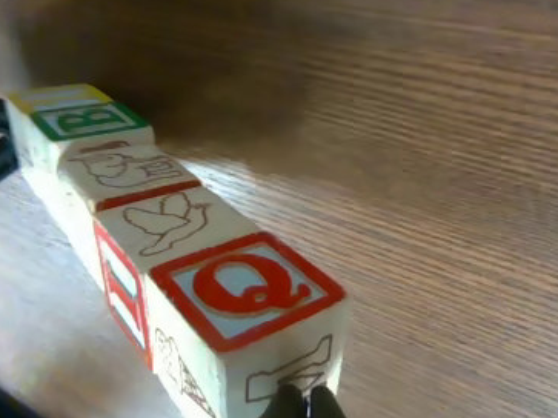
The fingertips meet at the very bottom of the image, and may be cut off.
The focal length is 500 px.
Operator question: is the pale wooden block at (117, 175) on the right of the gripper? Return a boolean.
False
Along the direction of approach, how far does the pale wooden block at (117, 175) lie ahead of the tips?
Roughly 5.5 centimeters
